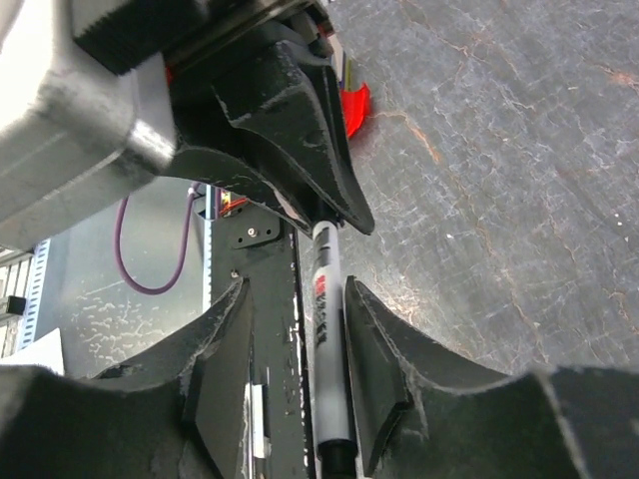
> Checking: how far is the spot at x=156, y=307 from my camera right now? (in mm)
547 mm
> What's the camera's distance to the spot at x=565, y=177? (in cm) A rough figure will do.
38 cm
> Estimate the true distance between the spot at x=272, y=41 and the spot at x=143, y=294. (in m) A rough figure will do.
0.53 m
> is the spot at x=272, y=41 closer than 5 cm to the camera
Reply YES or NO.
NO
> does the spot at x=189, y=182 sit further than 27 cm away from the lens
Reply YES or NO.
YES
